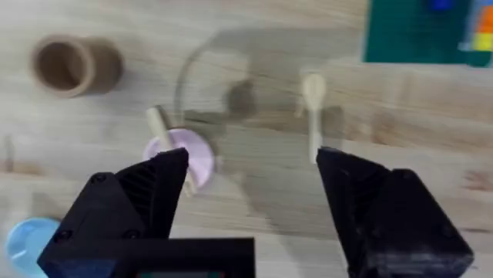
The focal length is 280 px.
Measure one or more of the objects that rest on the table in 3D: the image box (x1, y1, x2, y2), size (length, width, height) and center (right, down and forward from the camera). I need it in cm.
brown cup: [32, 36, 122, 98]; [6.1, 5.4, 5.7]; [-16.7, -7.3, 28.8] cm

